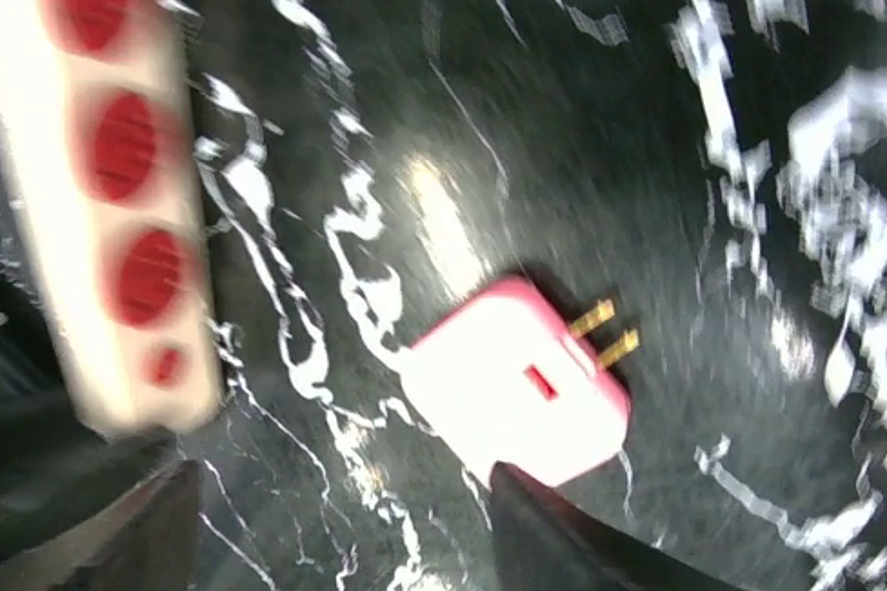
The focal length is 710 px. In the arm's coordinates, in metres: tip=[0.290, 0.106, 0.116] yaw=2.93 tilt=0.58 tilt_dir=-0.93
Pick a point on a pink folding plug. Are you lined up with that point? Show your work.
Pink folding plug: at (508, 379)
Spot straight below the gripper: (475, 322)
Offset right in the picture ≈ 0.012 m
Offset up in the picture ≈ -0.017 m
Picture right, in the arm's axes = (cos(yaw), sin(yaw)) = (cos(2.93), sin(2.93)) = (-0.978, 0.210)
Picture up, in the arm's axes = (-sin(yaw), cos(yaw)) = (-0.210, -0.978)
Move = offset right · picture right + offset up · picture up = 0.012 · (-0.978, 0.210) + (-0.017) · (-0.210, -0.978) = (-0.008, 0.019) m
Goal = tip + move = (0.290, 0.106) + (-0.008, 0.019) = (0.282, 0.125) m
Distance to move = √((-0.008)² + 0.019²) = 0.021 m
Lined up (within 0.02 m)? 0.021 ≥ 0.02, so no
